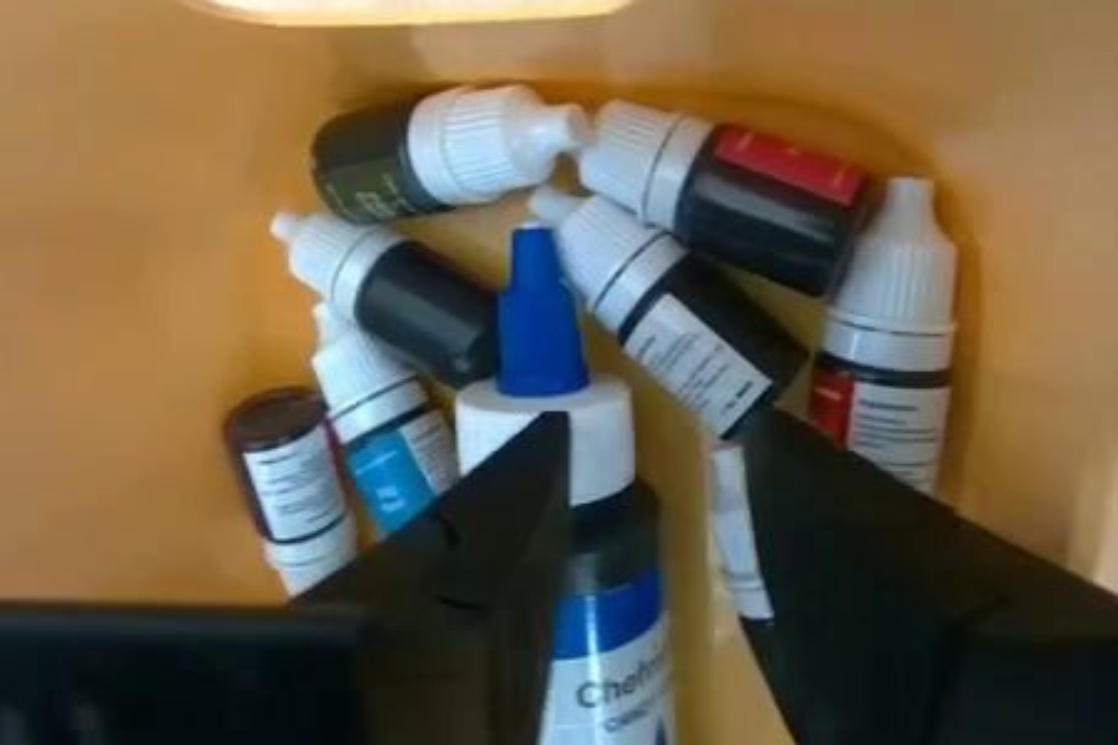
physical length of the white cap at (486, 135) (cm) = 2.6
